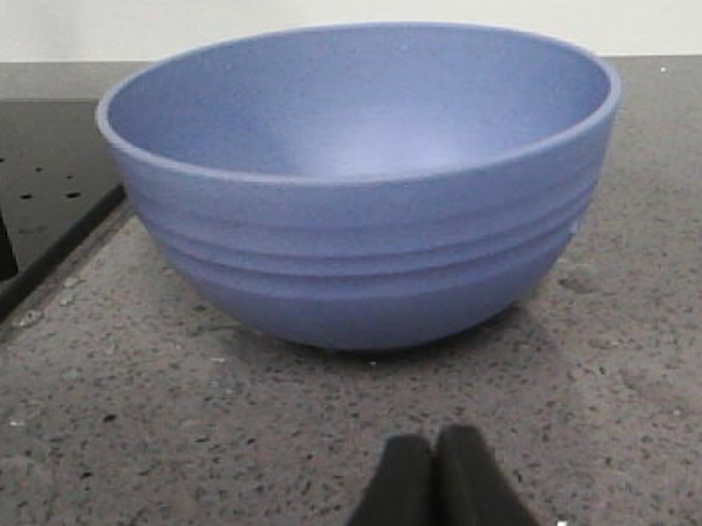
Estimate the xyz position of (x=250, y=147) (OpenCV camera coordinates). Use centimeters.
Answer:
(-3.5, -4.1, 31.3)

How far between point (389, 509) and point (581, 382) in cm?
16.2

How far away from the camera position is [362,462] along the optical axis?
22.1 centimetres

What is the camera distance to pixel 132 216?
372 mm

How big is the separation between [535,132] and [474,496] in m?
0.222

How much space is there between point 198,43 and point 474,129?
1.050ft

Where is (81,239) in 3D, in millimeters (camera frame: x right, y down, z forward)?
(-103, -9, 349)

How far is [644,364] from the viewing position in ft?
0.804

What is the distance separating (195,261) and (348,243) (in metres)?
0.047

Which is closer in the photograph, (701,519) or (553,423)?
(701,519)

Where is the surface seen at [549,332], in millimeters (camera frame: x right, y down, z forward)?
(61, 22, 265)

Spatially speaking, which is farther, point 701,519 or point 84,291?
point 84,291

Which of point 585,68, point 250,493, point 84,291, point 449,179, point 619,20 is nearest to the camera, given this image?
point 449,179

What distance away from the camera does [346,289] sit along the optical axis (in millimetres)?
211

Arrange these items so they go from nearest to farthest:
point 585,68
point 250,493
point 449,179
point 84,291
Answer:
point 449,179, point 250,493, point 585,68, point 84,291

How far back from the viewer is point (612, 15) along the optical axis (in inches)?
20.96

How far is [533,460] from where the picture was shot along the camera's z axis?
216mm

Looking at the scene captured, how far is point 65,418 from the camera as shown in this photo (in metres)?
0.251

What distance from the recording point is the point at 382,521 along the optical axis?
3.50 inches

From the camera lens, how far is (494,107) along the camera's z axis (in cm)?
31.0

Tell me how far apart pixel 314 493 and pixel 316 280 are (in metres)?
0.051

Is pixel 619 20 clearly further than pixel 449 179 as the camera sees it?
Yes

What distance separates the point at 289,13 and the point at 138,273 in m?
0.295
